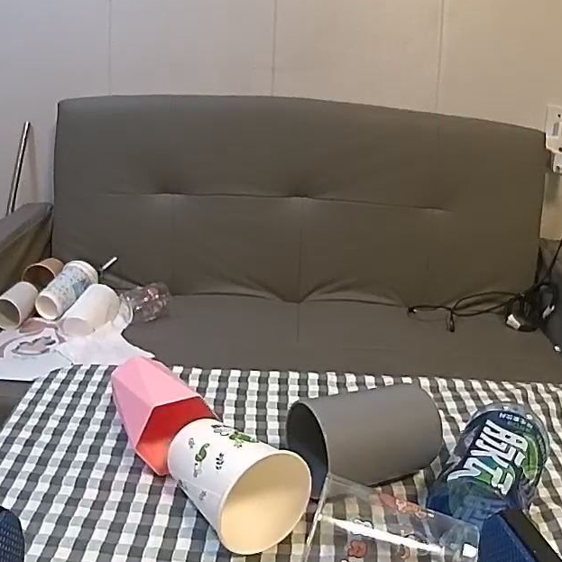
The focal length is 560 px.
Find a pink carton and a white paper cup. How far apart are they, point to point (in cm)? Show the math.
Pink carton: at (158, 406), depth ≈ 37.7 cm
White paper cup: at (248, 487), depth ≈ 31.6 cm
Difference across the image ≈ 7.4 cm
Depth difference = 37.7 − 31.6 = 6.1 cm
Distance = √(difference across the image² + depth difference²) = √(7.4² + 6.1²) = 9.6 cm
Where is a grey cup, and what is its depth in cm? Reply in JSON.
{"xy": [378, 435], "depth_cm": 36.4}
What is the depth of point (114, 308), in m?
1.08
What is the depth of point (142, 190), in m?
1.18
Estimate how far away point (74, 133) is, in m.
1.16
